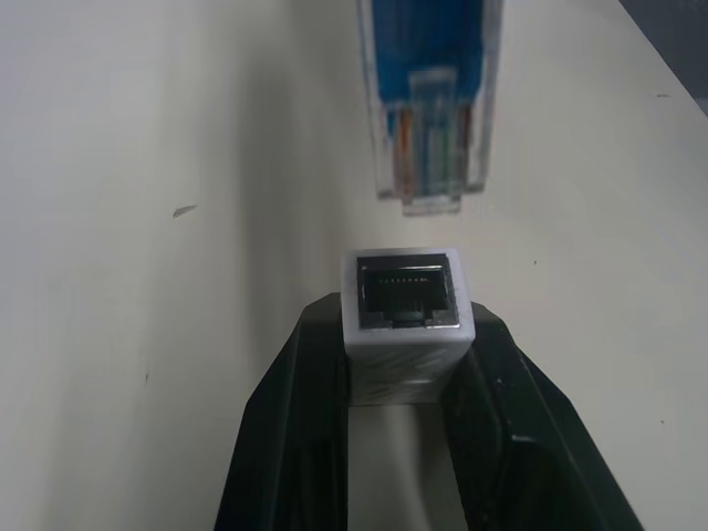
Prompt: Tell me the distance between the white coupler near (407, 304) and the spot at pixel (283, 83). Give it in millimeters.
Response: 115 millimetres

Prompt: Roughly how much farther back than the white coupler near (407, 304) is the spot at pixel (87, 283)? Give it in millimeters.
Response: 38 millimetres

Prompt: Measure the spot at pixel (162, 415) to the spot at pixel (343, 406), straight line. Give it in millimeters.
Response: 49 millimetres

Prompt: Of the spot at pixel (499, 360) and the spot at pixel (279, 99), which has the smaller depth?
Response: the spot at pixel (499, 360)

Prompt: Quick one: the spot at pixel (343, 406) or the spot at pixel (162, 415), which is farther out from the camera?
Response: the spot at pixel (162, 415)

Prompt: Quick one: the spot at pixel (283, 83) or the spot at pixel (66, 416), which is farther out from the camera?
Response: the spot at pixel (283, 83)

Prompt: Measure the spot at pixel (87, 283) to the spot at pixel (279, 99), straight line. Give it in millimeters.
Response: 86 millimetres

